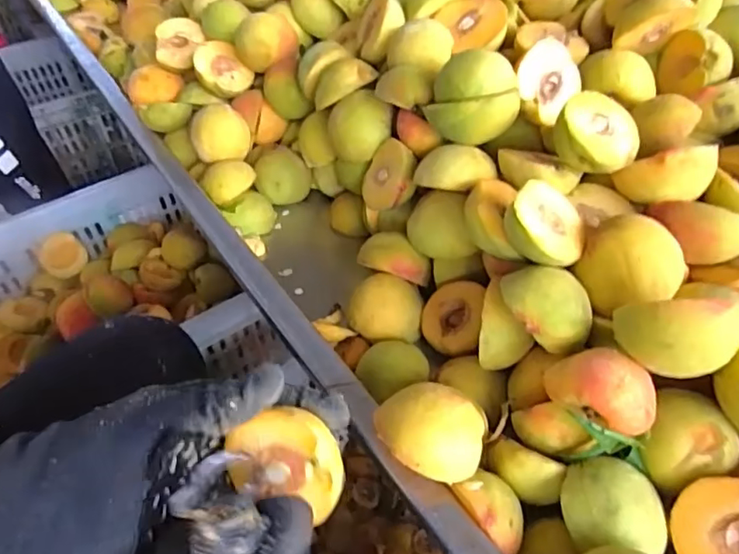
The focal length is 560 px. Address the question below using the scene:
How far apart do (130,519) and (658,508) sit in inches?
10.67

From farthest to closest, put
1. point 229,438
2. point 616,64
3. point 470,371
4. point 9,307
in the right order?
point 9,307, point 616,64, point 470,371, point 229,438

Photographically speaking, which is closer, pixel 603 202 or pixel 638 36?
pixel 603 202

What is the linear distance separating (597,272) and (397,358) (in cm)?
15.2

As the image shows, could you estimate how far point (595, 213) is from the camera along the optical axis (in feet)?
1.33

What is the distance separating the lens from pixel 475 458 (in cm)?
31.6

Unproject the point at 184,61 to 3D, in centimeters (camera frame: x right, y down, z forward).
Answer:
(-20.6, -24.0, 61.8)

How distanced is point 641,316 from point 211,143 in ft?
1.43

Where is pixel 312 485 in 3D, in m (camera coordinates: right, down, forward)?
(-0.030, 0.108, 0.289)

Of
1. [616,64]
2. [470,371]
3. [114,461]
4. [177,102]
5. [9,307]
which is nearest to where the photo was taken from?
[114,461]

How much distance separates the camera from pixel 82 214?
85.2 centimetres

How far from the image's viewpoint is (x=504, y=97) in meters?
0.41

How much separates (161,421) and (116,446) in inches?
0.86

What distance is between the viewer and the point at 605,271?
34.8 cm

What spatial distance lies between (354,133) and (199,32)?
0.865 feet

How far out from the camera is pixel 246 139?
0.57 metres

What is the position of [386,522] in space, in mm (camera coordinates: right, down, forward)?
(20, 275, 621)

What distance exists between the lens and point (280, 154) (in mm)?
574

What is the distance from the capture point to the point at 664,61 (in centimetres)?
49.0

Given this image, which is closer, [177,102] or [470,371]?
[470,371]

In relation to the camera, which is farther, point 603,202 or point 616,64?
point 616,64

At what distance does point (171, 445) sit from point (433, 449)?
0.13m

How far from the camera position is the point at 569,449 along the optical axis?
32.9 cm
